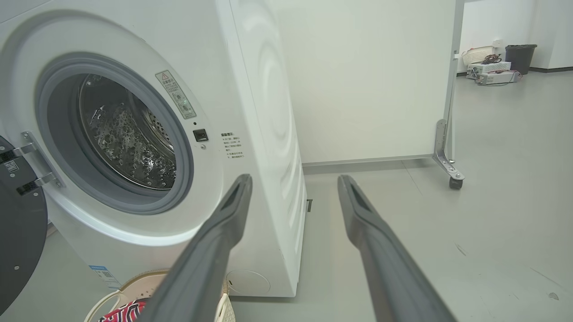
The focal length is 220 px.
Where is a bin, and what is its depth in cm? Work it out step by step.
Location: (518, 52)
Edge pixels: (521, 44), (521, 73)
Apparent size = 73 - 44 = 29 px
Actual size ~ 24.7 cm
Distance from the camera = focal length * actual size / apparent size = 220 * 24.7 / 29 = 187.4 cm
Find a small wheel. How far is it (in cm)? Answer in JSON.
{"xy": [456, 184], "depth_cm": 76.3}
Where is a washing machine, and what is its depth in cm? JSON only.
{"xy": [142, 84], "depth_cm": 32.3}
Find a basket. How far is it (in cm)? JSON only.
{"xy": [474, 56], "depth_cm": 217.7}
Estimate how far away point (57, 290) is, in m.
0.65
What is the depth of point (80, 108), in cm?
45.1
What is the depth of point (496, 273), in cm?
49.3
